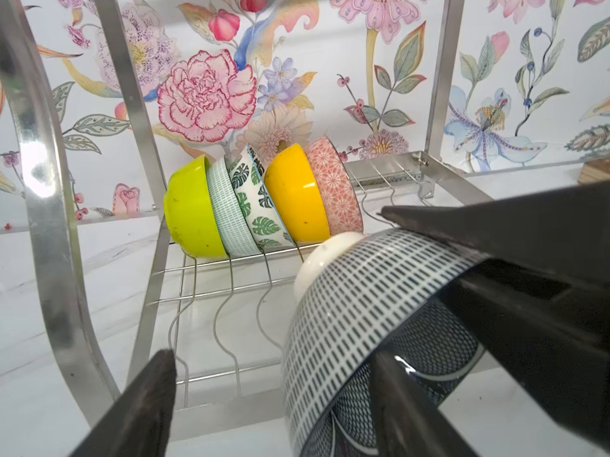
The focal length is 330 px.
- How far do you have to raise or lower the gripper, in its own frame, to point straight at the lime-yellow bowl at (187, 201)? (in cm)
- Shift 6.9 centimeters down.
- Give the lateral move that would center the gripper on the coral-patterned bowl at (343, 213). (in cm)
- 7.5 centimeters right, more or less.
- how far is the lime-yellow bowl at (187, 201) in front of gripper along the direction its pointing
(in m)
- I'd say 0.220 meters.
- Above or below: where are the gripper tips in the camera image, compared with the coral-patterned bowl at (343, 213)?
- The gripper tips appear below the coral-patterned bowl at (343, 213) in the camera image.
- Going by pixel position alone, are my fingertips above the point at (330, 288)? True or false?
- False.
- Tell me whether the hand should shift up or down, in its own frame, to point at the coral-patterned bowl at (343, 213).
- Move down.
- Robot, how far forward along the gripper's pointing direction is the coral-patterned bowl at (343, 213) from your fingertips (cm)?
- About 22.2 centimeters.
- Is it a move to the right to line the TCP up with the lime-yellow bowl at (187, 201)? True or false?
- False.
